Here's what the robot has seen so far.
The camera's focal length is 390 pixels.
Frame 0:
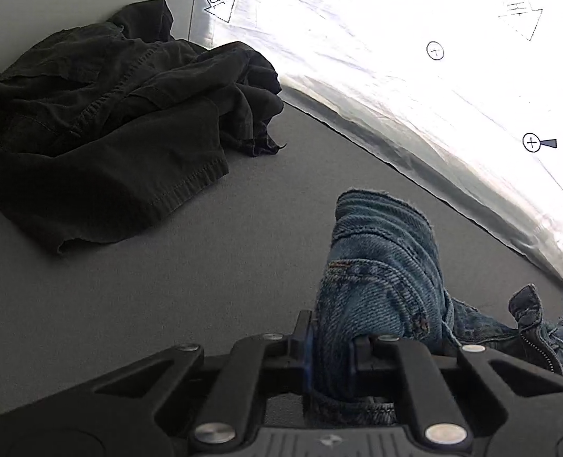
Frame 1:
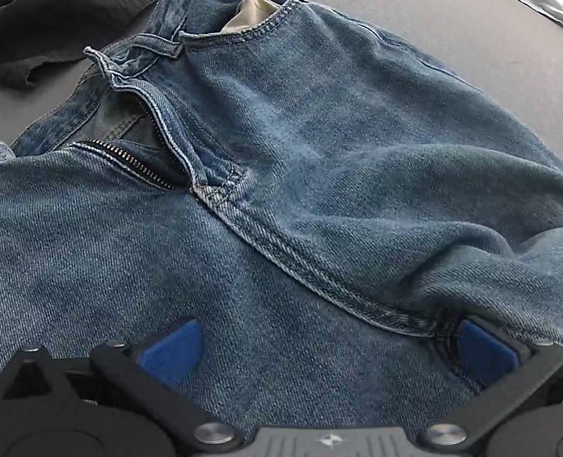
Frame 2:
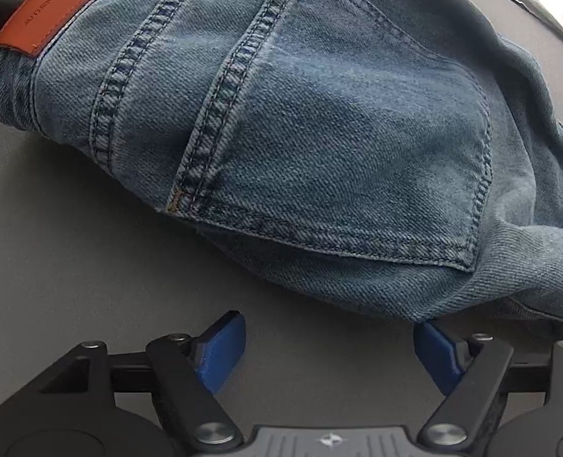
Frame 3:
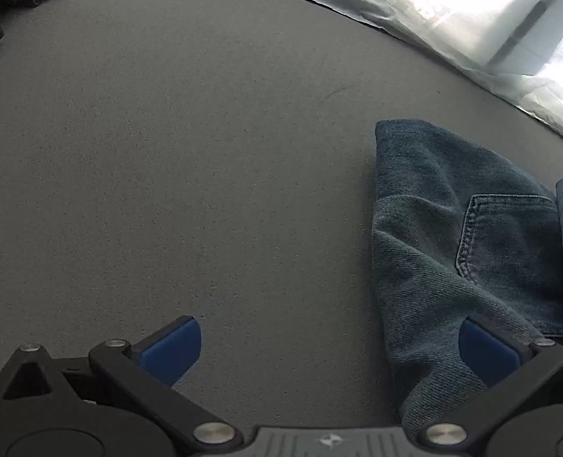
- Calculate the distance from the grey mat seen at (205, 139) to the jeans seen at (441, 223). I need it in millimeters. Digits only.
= 173
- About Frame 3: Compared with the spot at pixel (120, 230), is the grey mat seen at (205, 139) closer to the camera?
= no
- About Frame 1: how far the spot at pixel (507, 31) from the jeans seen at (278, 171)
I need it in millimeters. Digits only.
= 305
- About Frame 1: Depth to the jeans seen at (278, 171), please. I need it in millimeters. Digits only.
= 193
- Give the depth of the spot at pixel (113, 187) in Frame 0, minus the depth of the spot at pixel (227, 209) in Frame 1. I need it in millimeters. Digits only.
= 149
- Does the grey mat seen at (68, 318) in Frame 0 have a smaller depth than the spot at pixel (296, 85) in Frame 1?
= no
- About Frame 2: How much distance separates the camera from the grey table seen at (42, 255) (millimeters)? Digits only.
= 156
